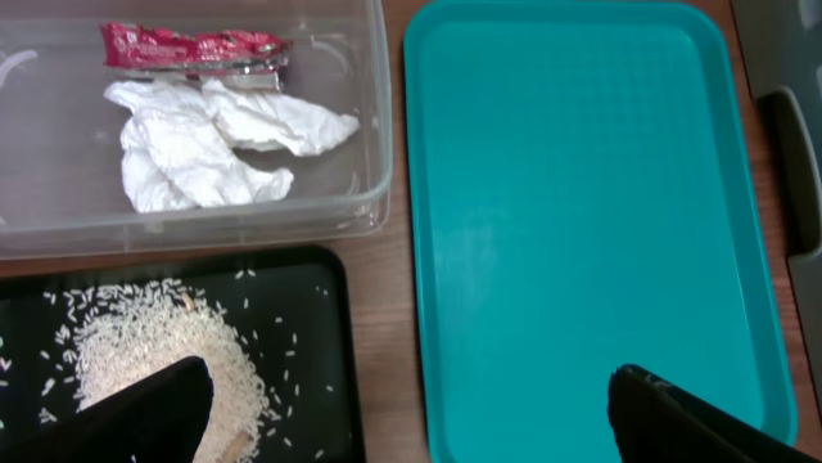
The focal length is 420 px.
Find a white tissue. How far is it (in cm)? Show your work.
Position in the image: (266, 121)
Opposite edges: (207, 109), (348, 138)
Size in pixels = sqrt((348 - 207)^2 + (138 - 109)^2) = 144 px
Real size ≈ 10.0 cm
Distance = focal length * real size / size in pixels = 420 * 10.0 / 144 = 29.2 cm
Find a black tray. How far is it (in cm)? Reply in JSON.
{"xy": [296, 291], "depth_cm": 32.3}
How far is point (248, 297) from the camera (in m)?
0.318
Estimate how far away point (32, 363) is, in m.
0.295
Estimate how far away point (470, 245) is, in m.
0.345
